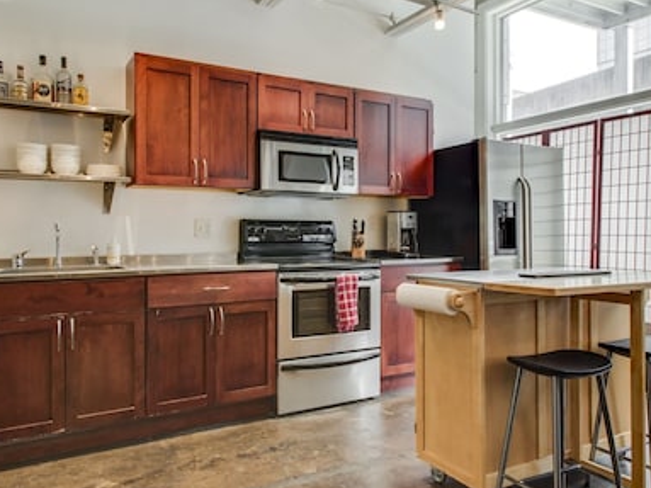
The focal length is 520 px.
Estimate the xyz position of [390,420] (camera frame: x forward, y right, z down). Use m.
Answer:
(3.28, 0.40, 1.10)

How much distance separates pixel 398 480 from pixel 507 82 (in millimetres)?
4035

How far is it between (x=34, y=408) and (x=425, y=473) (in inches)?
77.6

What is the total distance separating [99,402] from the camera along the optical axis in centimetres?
274

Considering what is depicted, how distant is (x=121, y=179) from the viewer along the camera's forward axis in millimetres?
3077

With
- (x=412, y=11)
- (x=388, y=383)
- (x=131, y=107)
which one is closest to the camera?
(x=131, y=107)

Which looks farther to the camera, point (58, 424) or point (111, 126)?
point (111, 126)

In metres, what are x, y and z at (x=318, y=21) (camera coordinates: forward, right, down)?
(4.16, -0.06, -1.83)

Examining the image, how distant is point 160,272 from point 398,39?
10.1ft

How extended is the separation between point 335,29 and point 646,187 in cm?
279

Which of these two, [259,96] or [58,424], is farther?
[259,96]

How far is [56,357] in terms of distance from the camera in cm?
262

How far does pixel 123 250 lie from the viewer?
339 centimetres

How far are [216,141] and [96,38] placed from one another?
40.7 inches

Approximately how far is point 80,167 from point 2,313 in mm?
1101

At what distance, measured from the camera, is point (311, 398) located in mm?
3420

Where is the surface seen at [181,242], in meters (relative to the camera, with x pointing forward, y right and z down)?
(3.60, -1.03, -0.01)

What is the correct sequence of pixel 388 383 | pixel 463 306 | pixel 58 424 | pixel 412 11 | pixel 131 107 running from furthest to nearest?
pixel 412 11 → pixel 388 383 → pixel 131 107 → pixel 58 424 → pixel 463 306

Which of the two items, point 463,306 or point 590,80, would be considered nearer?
point 463,306

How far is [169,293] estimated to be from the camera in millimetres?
2908

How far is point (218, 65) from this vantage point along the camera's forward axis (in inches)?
140

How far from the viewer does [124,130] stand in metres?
3.30

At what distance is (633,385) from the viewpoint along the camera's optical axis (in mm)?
2107
